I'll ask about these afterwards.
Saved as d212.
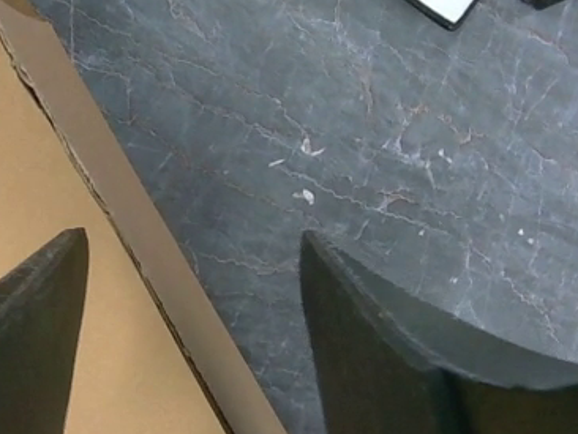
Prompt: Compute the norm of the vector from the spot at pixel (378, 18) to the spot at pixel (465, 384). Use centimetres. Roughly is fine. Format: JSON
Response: {"estimate_cm": 28}

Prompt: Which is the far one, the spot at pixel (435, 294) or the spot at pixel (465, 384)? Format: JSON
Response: {"estimate": "spot at pixel (435, 294)"}

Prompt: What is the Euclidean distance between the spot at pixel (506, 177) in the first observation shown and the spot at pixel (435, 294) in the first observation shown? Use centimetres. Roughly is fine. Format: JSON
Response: {"estimate_cm": 7}

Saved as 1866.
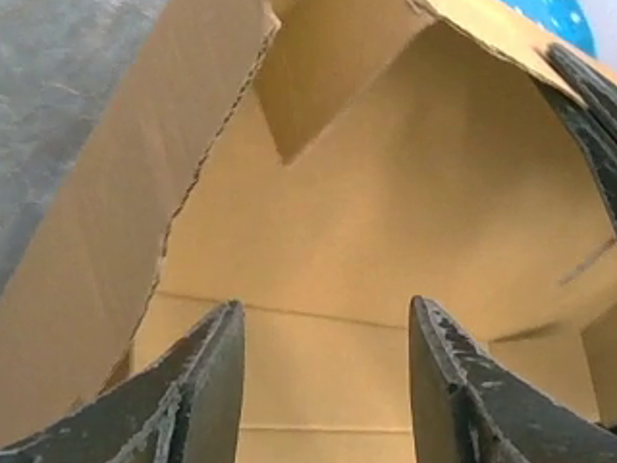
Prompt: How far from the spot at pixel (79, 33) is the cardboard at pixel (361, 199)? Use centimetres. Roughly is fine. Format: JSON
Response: {"estimate_cm": 15}

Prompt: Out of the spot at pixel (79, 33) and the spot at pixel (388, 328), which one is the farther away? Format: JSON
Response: {"estimate": "spot at pixel (388, 328)"}

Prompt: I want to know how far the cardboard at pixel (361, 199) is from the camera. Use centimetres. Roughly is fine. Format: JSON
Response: {"estimate_cm": 32}

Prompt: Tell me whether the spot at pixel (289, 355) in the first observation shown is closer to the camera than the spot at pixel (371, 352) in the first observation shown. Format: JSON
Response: {"estimate": false}

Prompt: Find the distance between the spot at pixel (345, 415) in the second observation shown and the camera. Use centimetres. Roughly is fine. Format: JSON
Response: {"estimate_cm": 37}

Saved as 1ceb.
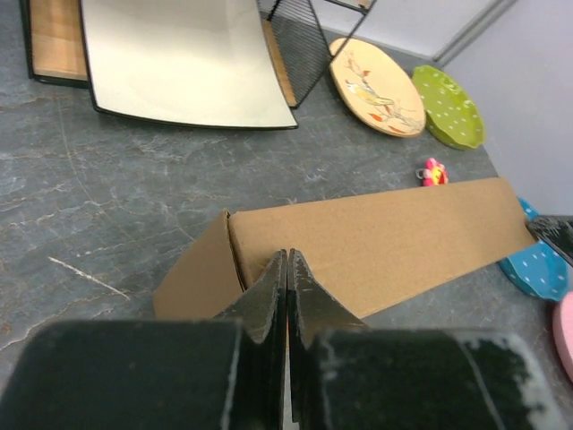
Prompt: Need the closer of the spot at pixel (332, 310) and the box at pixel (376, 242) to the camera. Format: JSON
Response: {"estimate": "spot at pixel (332, 310)"}

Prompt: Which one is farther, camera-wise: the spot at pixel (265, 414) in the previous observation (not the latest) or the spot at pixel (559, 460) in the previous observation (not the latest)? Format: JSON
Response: {"estimate": "spot at pixel (265, 414) in the previous observation (not the latest)"}

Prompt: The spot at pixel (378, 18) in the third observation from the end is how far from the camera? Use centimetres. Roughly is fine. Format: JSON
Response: {"estimate_cm": 32}

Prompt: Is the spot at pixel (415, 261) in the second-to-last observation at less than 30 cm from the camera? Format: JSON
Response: {"estimate": false}

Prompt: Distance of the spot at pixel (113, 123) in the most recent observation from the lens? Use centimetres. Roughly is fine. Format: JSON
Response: {"estimate_cm": 34}

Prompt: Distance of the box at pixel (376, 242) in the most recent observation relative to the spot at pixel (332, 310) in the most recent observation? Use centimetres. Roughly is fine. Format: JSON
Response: {"estimate_cm": 10}

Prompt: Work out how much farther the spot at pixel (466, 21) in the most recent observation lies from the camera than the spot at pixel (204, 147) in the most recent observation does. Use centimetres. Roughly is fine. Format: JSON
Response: {"estimate_cm": 36}

